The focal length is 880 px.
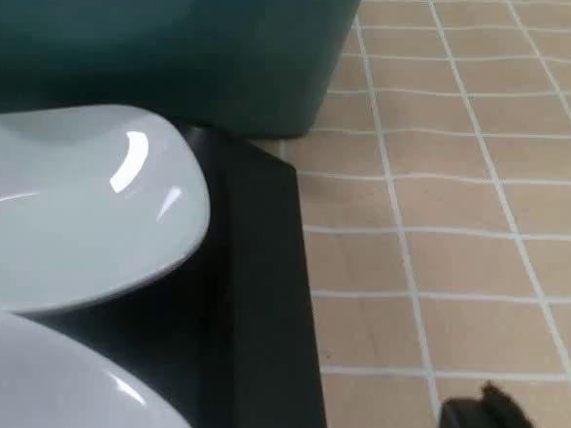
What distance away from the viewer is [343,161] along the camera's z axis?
0.429m

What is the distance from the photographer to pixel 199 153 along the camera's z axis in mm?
398

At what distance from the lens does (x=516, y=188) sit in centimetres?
41.6

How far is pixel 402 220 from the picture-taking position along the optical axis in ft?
1.292

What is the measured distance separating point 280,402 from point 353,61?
29.2cm

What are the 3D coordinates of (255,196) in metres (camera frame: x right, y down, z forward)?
(-0.012, -0.007, 0.348)

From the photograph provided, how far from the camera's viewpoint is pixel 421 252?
37.7 cm

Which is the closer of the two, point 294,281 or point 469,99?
point 294,281

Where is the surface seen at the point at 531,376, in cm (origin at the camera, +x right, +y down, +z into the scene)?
(8.8, 5.8, 32.1)

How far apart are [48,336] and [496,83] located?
314 millimetres

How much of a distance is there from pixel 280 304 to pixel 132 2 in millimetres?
149

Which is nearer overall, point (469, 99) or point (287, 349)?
point (287, 349)

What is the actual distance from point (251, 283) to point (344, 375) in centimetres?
4.9

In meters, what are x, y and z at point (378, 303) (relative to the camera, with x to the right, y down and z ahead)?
(0.037, 0.035, 0.350)

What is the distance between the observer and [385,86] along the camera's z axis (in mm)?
491

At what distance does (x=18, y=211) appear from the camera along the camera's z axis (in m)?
0.367

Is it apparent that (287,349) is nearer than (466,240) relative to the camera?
Yes

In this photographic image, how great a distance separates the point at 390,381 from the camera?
1.043 feet

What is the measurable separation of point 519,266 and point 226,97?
0.152m

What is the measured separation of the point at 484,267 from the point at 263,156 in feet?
0.336

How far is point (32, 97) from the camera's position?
1.352 ft
